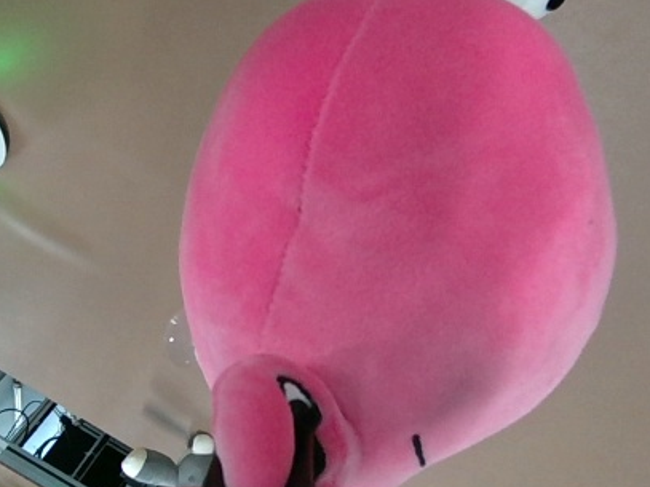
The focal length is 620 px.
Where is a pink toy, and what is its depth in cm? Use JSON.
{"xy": [400, 227], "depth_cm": 15.8}
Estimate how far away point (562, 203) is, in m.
0.165
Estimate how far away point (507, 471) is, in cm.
83.8
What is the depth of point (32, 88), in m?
0.720
